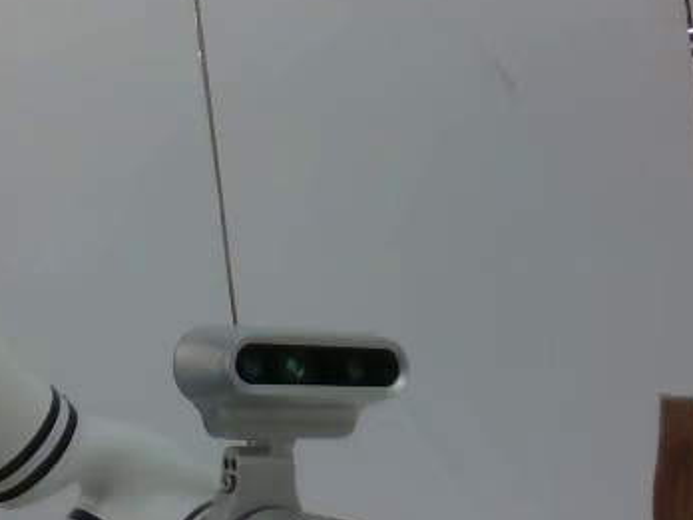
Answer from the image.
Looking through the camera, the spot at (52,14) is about 85.4 cm away.
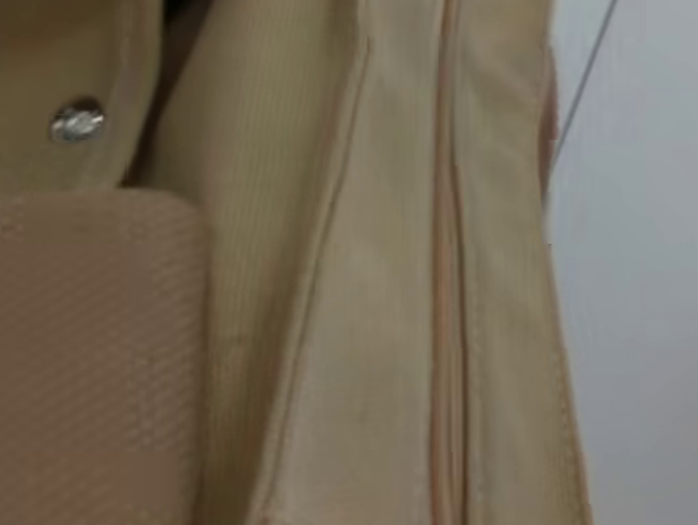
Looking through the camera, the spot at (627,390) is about 58.3 cm away.
